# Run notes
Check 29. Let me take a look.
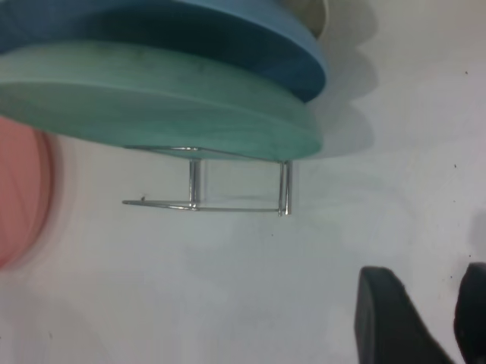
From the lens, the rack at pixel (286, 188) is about 14 in away.
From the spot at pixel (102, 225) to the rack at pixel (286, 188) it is 8 in.
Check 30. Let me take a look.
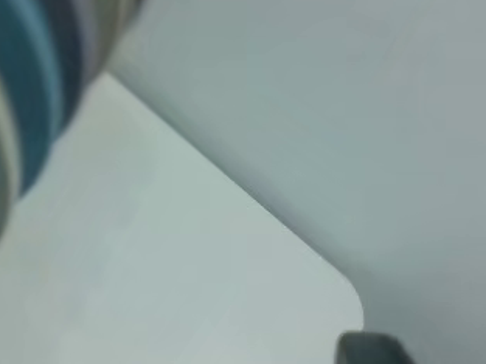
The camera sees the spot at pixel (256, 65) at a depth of 22 in.
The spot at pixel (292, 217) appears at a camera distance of 26 in.
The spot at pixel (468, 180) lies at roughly 23 in from the camera.
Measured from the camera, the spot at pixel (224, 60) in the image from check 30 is 23 in away.
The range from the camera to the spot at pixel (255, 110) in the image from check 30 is 24 in.
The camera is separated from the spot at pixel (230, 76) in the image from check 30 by 23 in.
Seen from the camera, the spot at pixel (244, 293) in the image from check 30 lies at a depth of 25 in.
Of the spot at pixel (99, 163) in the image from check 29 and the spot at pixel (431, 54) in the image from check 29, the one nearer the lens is the spot at pixel (431, 54) in the image from check 29.
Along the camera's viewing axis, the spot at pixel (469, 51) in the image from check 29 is 12 in out.
